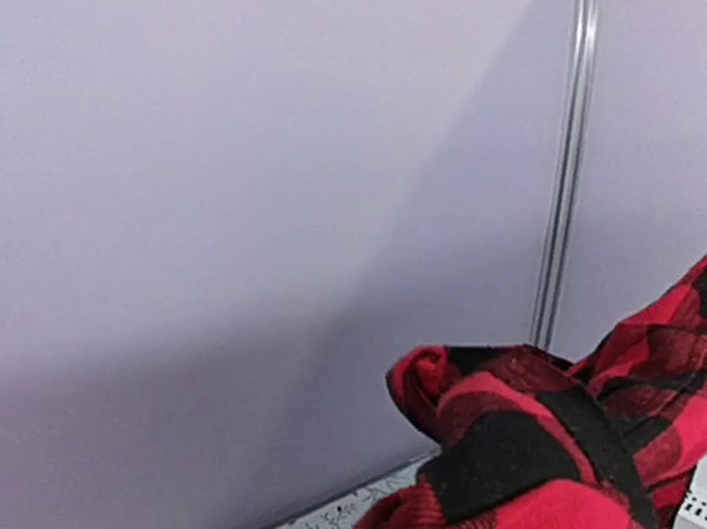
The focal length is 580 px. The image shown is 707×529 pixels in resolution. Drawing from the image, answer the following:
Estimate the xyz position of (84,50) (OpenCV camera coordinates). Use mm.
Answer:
(-247, -192, 469)

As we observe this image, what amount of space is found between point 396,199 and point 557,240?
374mm

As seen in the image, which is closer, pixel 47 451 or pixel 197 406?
pixel 47 451

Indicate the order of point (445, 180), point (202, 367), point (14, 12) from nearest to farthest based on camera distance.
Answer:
1. point (14, 12)
2. point (202, 367)
3. point (445, 180)

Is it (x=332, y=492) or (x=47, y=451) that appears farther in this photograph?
(x=332, y=492)

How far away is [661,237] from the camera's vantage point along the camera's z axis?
0.816 m

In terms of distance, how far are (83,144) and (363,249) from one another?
1.205ft

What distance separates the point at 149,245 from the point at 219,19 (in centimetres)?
23.5

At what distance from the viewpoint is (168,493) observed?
2.176 feet

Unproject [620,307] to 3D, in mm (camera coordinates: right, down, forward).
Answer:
(443, 71, 900)

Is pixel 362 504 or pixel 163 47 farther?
pixel 362 504

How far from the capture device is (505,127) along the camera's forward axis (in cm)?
81.9

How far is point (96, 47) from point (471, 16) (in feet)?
1.563

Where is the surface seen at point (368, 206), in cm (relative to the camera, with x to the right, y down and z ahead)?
(1.9, -7.2, 71.7)

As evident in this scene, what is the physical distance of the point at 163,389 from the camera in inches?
24.54

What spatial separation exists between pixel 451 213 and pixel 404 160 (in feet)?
0.400

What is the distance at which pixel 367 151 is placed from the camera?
691 millimetres

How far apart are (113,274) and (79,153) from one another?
12.6 cm

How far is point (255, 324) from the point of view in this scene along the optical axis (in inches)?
26.51

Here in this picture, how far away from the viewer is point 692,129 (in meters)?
0.739

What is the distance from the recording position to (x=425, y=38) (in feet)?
2.250

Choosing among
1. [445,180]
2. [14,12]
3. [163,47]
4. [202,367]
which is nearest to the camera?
[14,12]

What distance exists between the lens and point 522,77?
80.9cm
